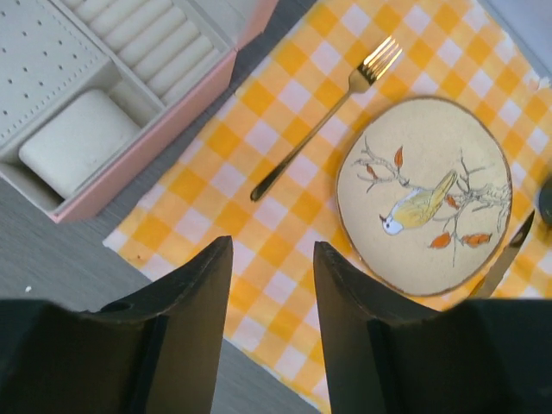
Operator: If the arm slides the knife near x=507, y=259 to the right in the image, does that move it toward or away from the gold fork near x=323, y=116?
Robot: away from
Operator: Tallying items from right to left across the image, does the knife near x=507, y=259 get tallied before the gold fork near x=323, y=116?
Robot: yes
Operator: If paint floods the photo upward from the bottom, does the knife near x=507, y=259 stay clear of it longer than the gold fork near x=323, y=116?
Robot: no
